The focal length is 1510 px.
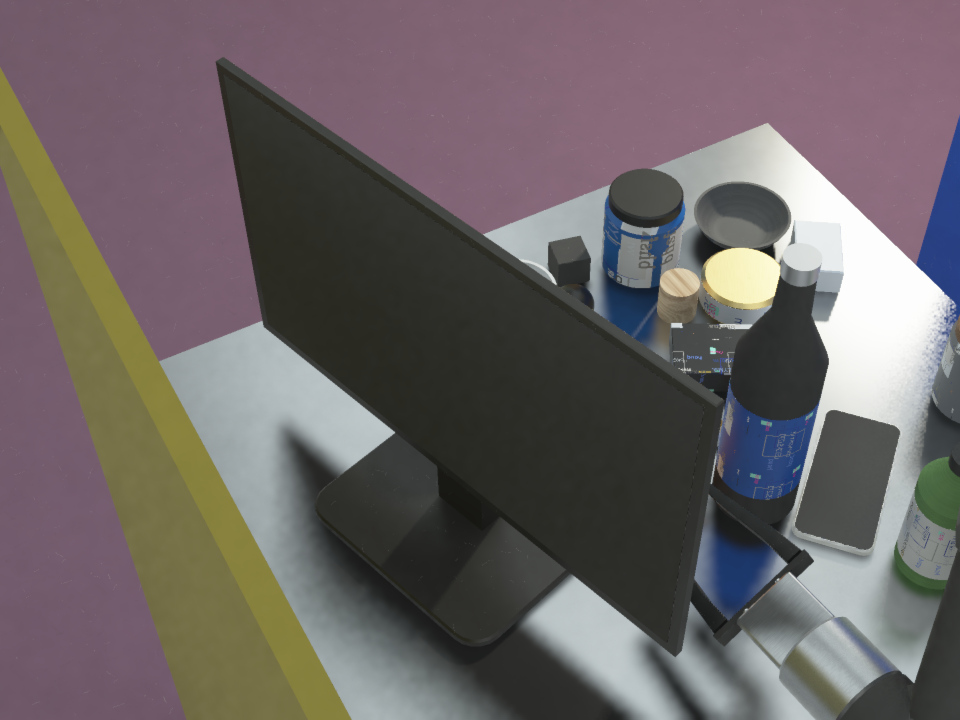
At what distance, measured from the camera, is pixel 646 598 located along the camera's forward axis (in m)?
1.158

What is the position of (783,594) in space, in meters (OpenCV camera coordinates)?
(0.234, 0.181, 1.162)

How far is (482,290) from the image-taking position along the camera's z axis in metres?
1.076

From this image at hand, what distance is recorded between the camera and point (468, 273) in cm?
107.7

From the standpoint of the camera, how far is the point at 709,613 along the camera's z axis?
1182 mm

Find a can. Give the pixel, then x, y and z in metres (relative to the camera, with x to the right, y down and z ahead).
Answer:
[738, 285], at (0.256, -0.074, 1.494)

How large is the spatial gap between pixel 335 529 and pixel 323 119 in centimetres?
159.8

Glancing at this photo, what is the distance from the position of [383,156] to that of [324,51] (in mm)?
335

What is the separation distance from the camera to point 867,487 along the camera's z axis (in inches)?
53.67

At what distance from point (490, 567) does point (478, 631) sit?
0.211 feet

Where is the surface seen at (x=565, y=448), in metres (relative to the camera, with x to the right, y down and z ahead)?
(0.063, 0.066, 1.118)

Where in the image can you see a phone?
(847,482)

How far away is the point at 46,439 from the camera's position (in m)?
2.323

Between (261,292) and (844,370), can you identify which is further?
(844,370)

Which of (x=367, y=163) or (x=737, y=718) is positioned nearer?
(x=367, y=163)

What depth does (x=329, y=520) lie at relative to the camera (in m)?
1.345

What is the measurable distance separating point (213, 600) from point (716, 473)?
51.7cm

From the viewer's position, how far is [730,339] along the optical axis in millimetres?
1458
